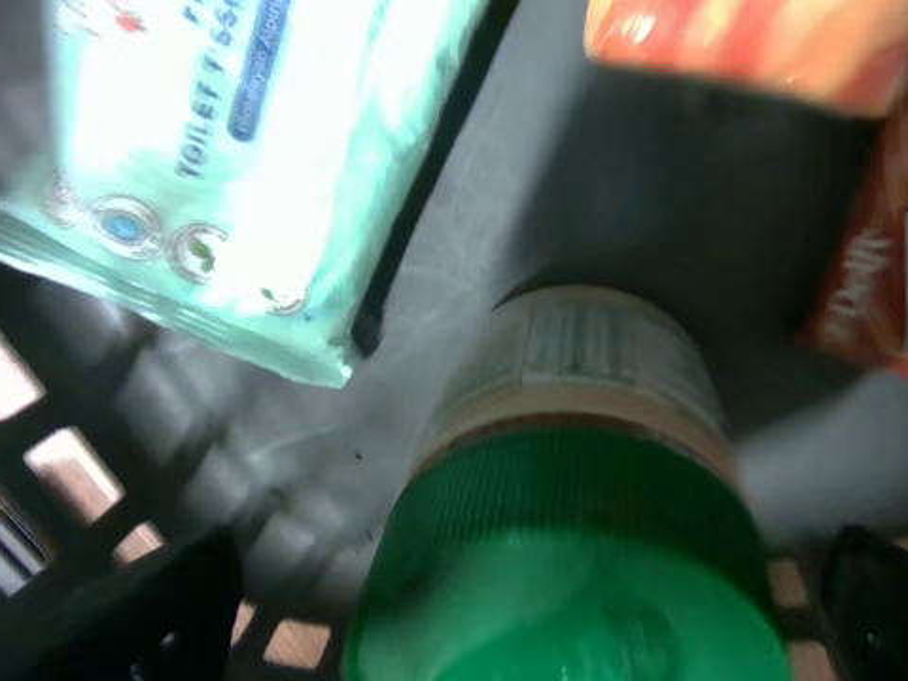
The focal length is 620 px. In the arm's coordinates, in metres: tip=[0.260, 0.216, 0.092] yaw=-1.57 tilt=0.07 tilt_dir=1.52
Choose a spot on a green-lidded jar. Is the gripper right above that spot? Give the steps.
Green-lidded jar: at (570, 566)
Going straight down, the gripper lands at: (544, 354)
Error right in the picture ≈ 0.008 m
Error up in the picture ≈ 0.015 m, after correcting for the viewing angle (in raw pixels, the point is below the landing spot)
Picture right, in the arm's axes = (cos(yaw), sin(yaw)) = (cos(-1.57), sin(-1.57)) = (0.001, -1.000)
Picture up, in the arm's axes = (-sin(yaw), cos(yaw)) = (1.000, 0.001)
Move = error right * picture right + error up * picture up = 0.008 * (0.001, -1.000) + 0.015 * (1.000, 0.001) = (0.015, -0.008) m
Target = tip + move = (0.260, 0.216) + (0.015, -0.008) = (0.275, 0.208) m
Length of the move = sqrt(0.015^2 + (-0.008)^2) = 0.017 m
Lined up (within 0.02 m)? 0.017 < 0.02, so yes
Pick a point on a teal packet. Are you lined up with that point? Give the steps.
Teal packet: at (246, 110)
Going straight down, the gripper lands at: (544, 354)
Error right in the picture ≈ -0.055 m
Error up in the picture ≈ 0.061 m
Picture right, in the arm's axes = (cos(yaw), sin(yaw)) = (cos(-1.57), sin(-1.57)) = (0.001, -1.000)
Picture up, in the arm's axes = (-sin(yaw), cos(yaw)) = (1.000, 0.001)
Move = error right * picture right + error up * picture up = -0.055 * (0.001, -1.000) + 0.061 * (1.000, 0.001) = (0.061, 0.055) m
Target = tip + move = (0.260, 0.216) + (0.061, 0.055) = (0.321, 0.271) m
Length of the move = sqrt(0.061^2 + 0.055^2) = 0.082 m
Lined up (within 0.02 m)? 0.082 >= 0.02, so no
